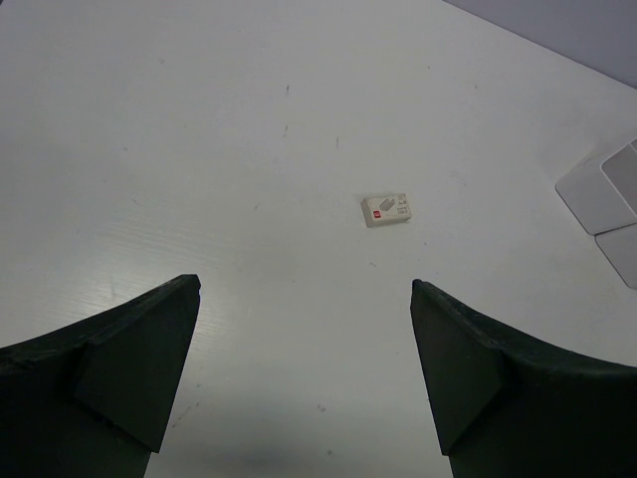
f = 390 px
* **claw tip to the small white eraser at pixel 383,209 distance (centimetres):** 31
